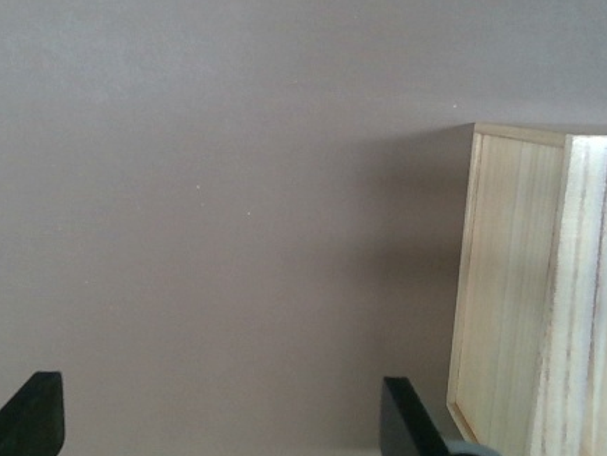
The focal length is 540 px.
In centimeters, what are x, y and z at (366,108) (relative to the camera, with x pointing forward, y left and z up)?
(60.6, -6.9, 13.4)

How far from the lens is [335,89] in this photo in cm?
60.0

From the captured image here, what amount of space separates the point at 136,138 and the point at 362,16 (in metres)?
0.286

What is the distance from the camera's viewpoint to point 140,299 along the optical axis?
647mm

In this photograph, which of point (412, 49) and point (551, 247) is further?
point (412, 49)

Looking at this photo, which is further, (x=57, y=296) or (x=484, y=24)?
(x=57, y=296)

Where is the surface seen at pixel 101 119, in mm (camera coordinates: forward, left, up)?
(597, 232, 125)

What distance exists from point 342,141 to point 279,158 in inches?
2.88

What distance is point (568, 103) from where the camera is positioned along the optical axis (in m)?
0.614

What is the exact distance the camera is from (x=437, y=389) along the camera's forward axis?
686mm

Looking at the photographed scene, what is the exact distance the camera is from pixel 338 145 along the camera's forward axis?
61.5 centimetres

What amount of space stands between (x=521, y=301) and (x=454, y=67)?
10.41 inches

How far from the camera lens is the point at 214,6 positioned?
57.5cm

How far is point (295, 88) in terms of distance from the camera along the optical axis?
598mm

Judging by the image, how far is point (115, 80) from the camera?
0.588 m

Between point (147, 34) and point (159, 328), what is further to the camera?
point (159, 328)

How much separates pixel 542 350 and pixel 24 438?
16.44 inches

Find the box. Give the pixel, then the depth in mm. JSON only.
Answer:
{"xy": [586, 324], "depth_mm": 443}
